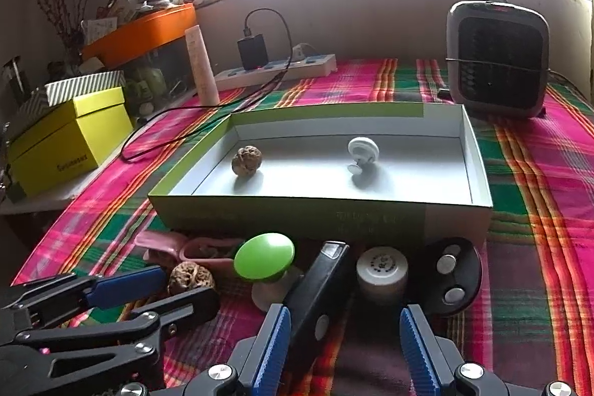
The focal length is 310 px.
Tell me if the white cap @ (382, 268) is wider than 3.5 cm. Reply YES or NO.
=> NO
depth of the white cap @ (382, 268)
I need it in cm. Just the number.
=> 15.3
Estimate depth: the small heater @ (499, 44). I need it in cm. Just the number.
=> 24.5
